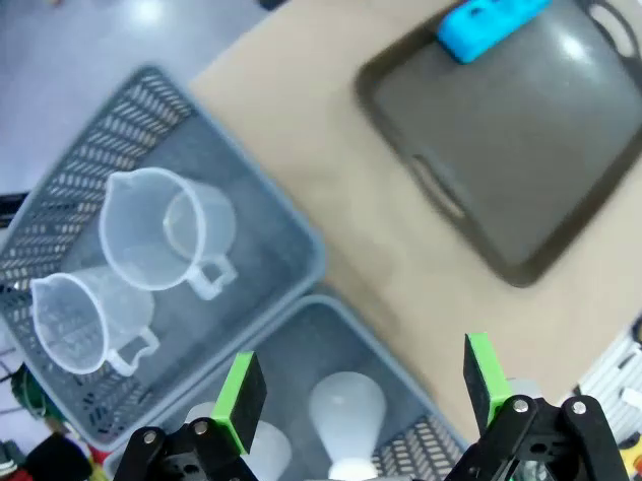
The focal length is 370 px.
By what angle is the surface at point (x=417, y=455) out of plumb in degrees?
2

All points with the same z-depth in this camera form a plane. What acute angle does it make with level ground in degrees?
4

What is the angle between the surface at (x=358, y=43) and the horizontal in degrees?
0

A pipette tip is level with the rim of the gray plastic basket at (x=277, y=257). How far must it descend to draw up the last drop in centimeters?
12.1

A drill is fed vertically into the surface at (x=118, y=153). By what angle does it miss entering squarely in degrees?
88

